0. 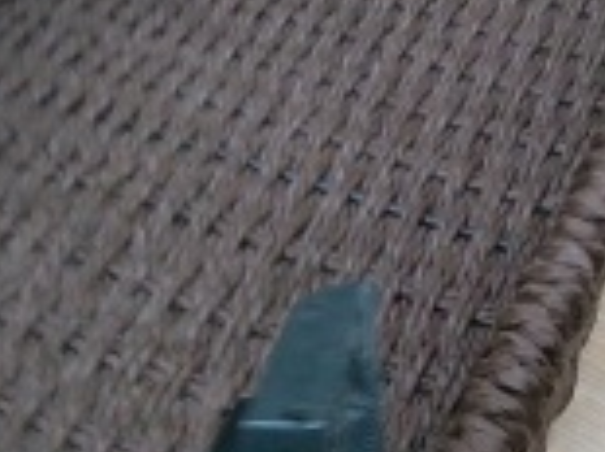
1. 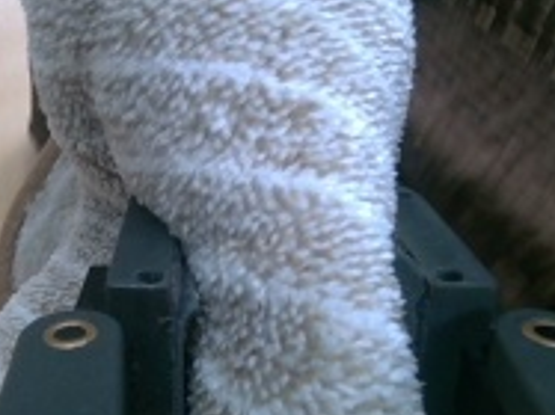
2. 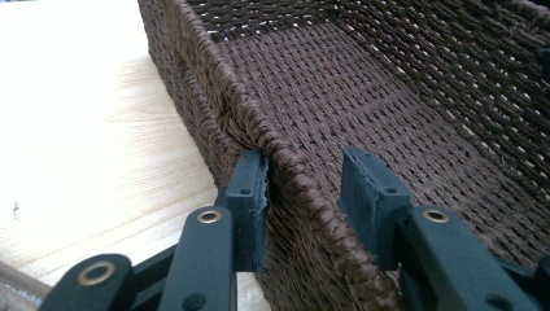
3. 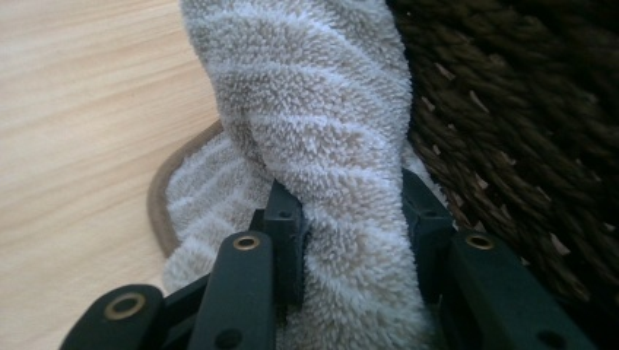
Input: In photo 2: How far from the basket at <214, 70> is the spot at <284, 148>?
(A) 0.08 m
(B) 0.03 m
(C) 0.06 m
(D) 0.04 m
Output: (C)
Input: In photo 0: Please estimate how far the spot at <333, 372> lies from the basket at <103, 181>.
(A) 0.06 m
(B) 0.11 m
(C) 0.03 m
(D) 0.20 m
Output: (D)
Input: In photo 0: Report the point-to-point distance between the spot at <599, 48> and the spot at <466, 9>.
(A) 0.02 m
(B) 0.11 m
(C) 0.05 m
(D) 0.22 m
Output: (C)
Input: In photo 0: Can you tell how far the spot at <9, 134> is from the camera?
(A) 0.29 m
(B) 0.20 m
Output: (A)
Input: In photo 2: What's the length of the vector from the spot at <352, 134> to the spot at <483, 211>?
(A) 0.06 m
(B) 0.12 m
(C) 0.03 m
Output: (B)
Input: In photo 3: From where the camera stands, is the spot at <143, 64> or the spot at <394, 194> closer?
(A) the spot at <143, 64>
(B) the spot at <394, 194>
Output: (B)
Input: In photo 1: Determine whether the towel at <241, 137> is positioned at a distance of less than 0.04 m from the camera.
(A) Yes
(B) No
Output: (B)
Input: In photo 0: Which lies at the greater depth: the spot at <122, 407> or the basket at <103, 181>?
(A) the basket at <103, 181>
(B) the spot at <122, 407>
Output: (A)
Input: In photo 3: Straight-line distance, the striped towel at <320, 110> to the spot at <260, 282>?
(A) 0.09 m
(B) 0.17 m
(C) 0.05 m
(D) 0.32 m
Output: (C)
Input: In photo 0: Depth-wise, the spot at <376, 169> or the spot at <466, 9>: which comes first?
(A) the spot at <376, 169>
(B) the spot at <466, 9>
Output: (A)
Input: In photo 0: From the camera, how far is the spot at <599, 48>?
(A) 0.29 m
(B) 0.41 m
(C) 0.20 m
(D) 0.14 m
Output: (A)
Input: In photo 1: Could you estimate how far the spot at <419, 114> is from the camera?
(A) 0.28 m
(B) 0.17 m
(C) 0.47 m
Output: (A)
